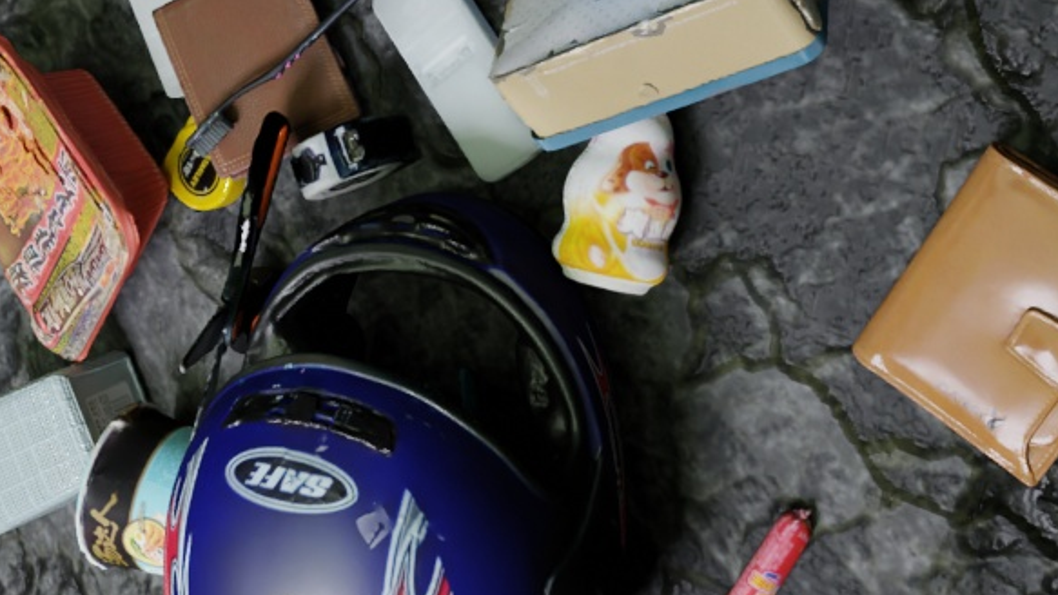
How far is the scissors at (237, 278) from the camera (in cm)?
97.2
